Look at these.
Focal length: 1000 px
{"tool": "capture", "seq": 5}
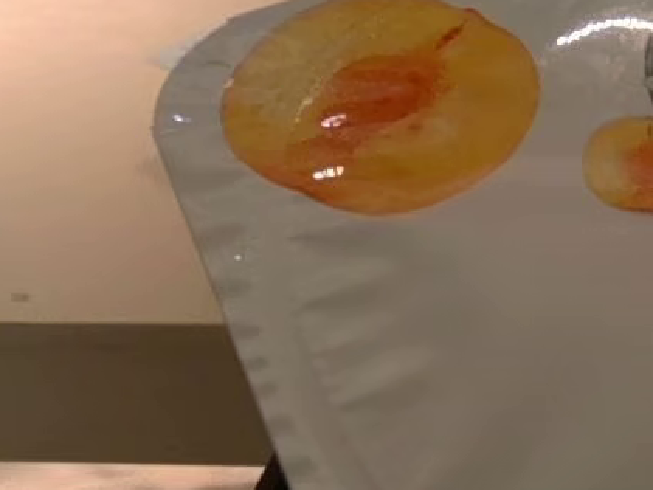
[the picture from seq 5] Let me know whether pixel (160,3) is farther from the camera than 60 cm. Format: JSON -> {"estimate": true}
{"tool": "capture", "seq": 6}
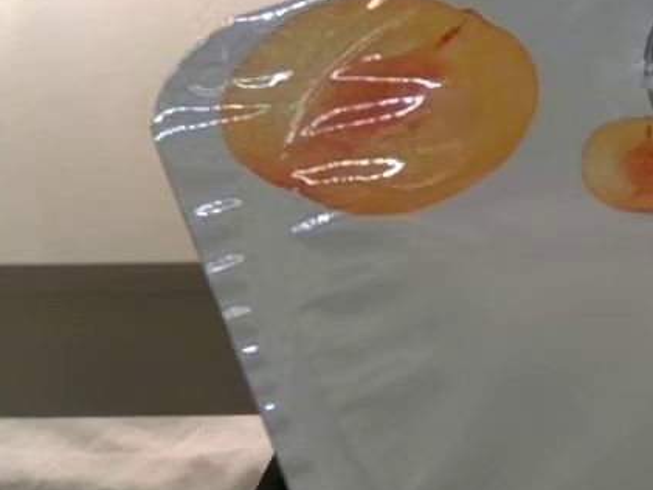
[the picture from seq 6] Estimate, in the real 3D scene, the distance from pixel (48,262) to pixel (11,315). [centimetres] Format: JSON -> {"estimate_cm": 3.6}
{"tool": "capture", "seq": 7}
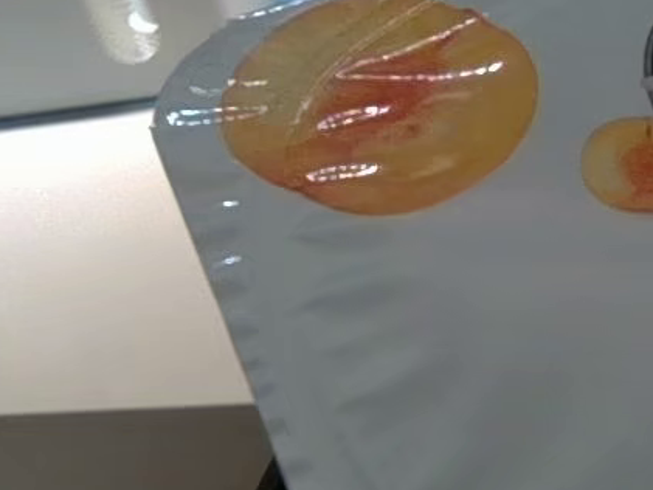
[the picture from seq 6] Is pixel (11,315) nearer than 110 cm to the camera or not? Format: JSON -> {"estimate": true}
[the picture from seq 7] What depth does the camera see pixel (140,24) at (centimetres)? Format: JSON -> {"estimate_cm": 72.7}
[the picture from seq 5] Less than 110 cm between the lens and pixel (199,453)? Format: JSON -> {"estimate": true}
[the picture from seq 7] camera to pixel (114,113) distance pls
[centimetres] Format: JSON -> {"estimate_cm": 76.1}
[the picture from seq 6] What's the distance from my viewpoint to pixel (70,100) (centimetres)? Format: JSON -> {"estimate_cm": 53.6}
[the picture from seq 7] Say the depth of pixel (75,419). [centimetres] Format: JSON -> {"estimate_cm": 52.3}
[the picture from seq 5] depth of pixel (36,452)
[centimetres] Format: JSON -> {"estimate_cm": 54.2}
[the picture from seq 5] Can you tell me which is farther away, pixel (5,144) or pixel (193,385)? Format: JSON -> {"estimate": "pixel (5,144)"}
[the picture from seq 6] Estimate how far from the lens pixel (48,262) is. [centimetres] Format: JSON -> {"estimate_cm": 43.2}
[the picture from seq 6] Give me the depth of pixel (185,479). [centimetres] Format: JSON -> {"estimate_cm": 74.1}
